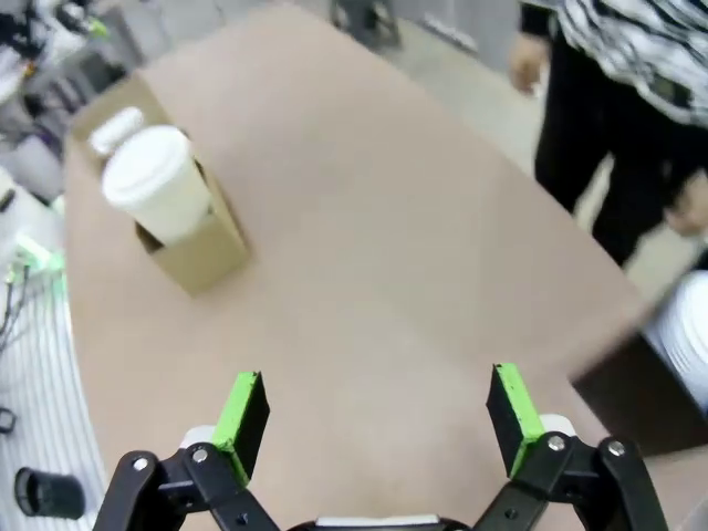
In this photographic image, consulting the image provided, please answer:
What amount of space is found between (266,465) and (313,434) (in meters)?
0.055

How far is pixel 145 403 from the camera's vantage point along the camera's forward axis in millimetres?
386

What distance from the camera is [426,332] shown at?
0.377 m

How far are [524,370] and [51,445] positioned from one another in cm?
74.5

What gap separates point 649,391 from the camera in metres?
0.217

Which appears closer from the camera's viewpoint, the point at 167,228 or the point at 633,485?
the point at 633,485

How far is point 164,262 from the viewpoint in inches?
15.10

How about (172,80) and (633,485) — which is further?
(172,80)

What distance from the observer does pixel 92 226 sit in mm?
539

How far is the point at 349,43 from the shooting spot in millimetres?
655

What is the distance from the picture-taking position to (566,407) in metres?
0.318

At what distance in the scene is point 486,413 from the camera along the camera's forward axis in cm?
33.1

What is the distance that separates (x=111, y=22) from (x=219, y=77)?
186.3cm

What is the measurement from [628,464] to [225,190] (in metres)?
0.526

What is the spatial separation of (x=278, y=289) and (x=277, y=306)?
21 mm

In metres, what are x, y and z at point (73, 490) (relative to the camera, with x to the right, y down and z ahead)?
(-0.450, 0.347, 0.463)

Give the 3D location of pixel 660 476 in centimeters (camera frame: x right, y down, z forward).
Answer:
(29.0, 19.1, 26.4)

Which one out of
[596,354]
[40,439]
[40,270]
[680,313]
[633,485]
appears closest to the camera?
[633,485]

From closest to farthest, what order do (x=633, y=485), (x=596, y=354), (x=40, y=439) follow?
(x=633, y=485)
(x=596, y=354)
(x=40, y=439)

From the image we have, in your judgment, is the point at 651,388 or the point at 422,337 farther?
the point at 422,337

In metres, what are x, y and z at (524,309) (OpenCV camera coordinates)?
(0.167, 0.034, 0.370)

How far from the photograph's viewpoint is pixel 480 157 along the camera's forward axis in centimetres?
47.0

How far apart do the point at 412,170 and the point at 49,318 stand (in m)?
0.742
